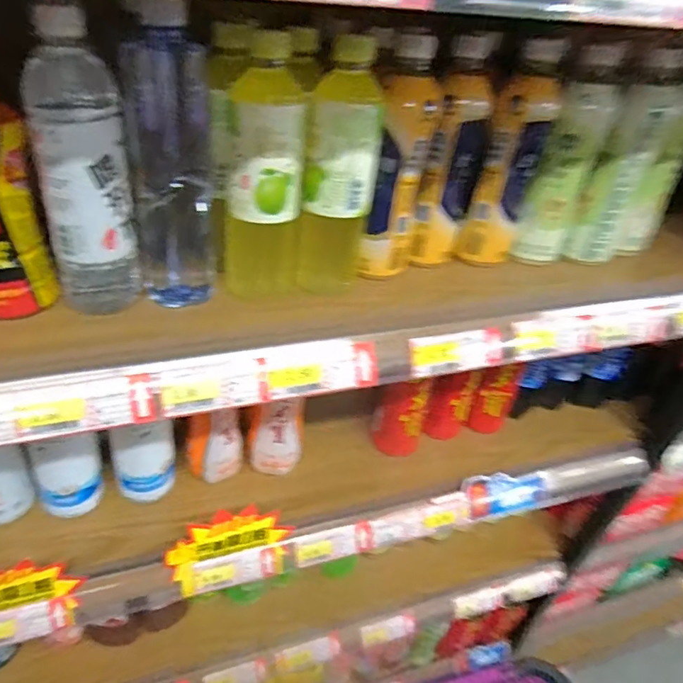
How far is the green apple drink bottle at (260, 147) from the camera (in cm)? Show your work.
Endpoints: (268, 29), (260, 296)
True size ≈ 22.9 cm
Apparent size = √((268 − 260)² + (296 − 29)²) = 267 px
Focal length ≈ 500 px
Depth = focal length × true size / apparent size = 500 × 22.9 / 267 = 42.9 cm
